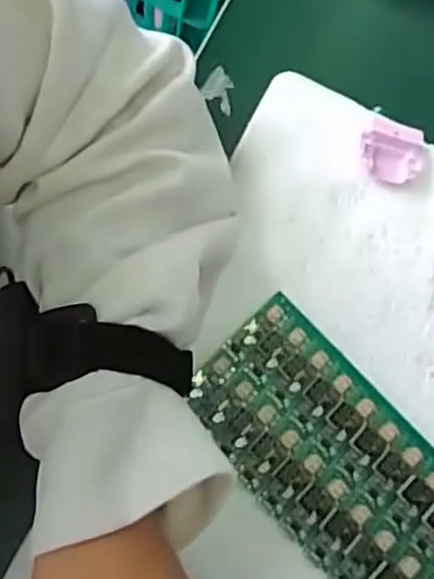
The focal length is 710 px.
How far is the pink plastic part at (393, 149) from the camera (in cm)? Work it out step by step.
Opposite edges: (386, 117), (386, 184)
Real size ~ 3.7 cm
Apparent size = 184 - 117 = 67 px
Distance from the camera = focal length * real size / apparent size = 710 * 3.7 / 67 = 39.2 cm
